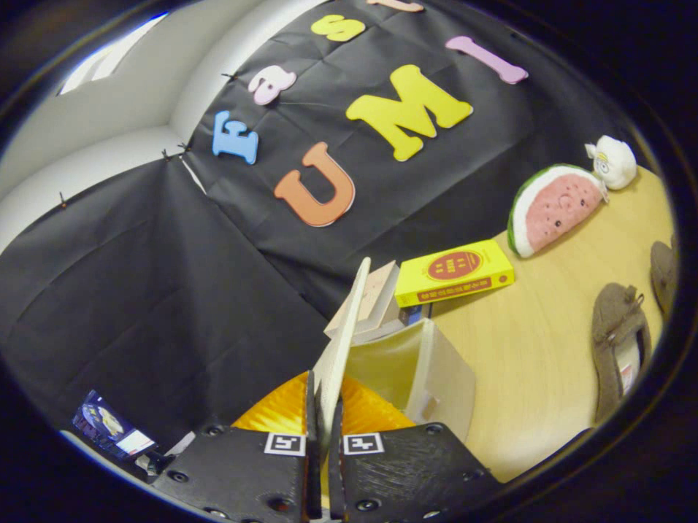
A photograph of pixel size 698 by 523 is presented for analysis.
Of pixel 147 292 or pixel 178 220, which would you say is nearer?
pixel 147 292

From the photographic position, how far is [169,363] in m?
0.650

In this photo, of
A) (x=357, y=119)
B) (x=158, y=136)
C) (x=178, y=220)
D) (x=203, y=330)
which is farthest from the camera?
(x=158, y=136)

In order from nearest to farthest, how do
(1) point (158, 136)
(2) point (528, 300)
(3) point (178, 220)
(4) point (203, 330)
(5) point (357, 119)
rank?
(2) point (528, 300), (5) point (357, 119), (4) point (203, 330), (3) point (178, 220), (1) point (158, 136)

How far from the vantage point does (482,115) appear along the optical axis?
0.516m

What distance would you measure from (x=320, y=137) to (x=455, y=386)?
92.1cm

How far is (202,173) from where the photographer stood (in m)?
1.022

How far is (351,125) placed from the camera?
27.70 inches

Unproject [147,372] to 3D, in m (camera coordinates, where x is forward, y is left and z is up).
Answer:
(0.562, 0.794, -0.516)

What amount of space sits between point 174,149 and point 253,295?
1.234m

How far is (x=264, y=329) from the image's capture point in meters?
0.954

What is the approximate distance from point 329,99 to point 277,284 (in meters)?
0.952

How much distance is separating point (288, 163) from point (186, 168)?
743mm

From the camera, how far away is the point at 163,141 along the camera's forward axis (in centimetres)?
106.1

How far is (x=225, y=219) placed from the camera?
106.5 cm

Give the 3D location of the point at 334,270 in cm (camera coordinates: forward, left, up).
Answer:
(101.1, 6.4, -4.3)

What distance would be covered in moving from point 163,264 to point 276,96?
965mm

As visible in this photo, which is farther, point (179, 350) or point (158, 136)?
point (158, 136)

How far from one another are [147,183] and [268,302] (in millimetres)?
1018

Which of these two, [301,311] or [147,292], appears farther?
[301,311]

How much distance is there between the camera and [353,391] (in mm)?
106

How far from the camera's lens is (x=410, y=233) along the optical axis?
2.720 feet

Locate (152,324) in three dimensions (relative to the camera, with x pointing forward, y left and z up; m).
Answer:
(0.669, 0.788, -0.298)
